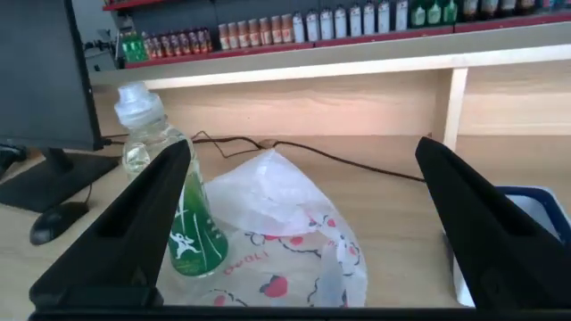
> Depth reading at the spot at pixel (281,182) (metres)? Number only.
0.385
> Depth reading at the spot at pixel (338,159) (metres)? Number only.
0.510
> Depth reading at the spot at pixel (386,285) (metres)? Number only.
0.298
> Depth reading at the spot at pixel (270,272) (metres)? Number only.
0.334
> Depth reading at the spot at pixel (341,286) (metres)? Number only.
0.282
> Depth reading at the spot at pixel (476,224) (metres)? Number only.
0.087
